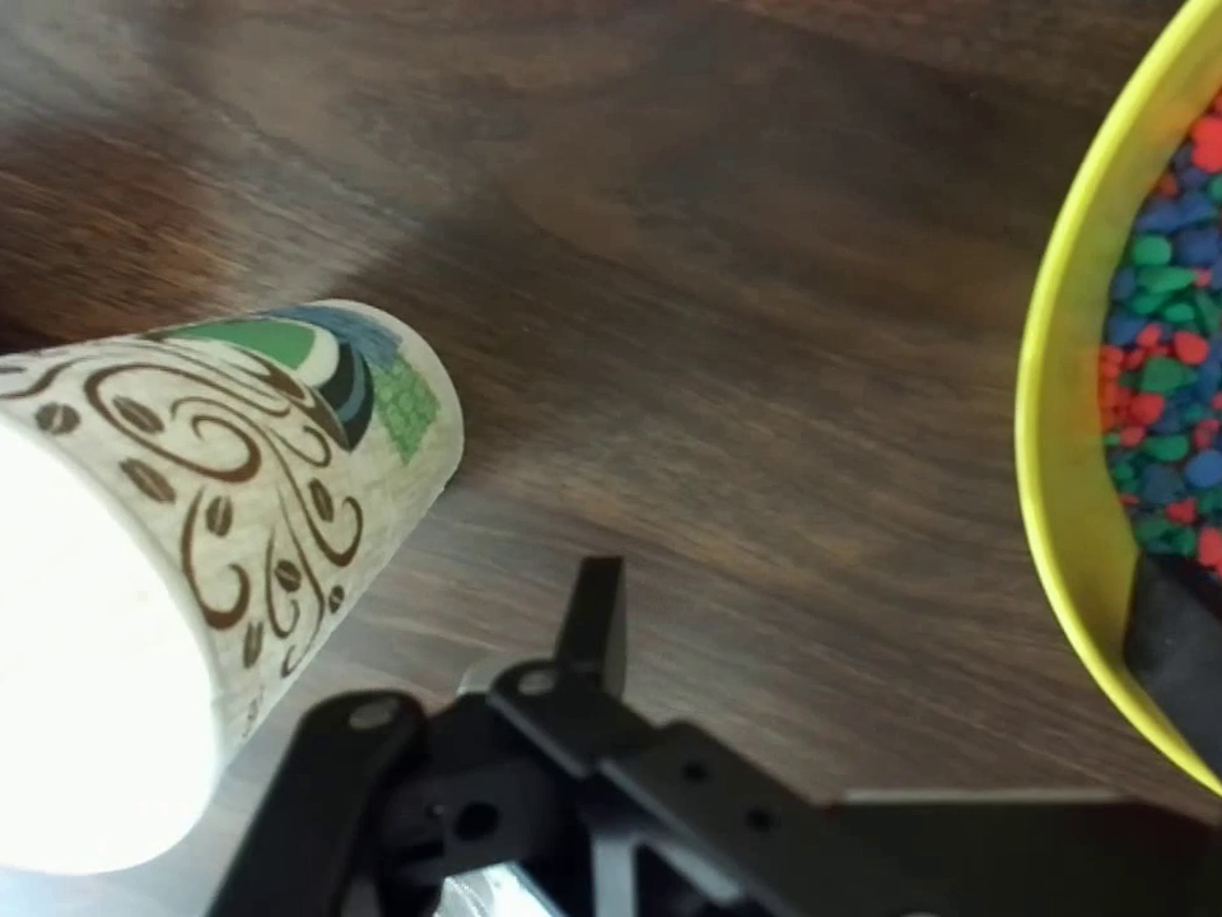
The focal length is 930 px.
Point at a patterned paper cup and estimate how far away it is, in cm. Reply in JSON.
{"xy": [168, 482], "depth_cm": 13.5}
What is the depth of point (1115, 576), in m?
0.18
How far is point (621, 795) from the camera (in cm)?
9.0
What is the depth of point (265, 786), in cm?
29.9
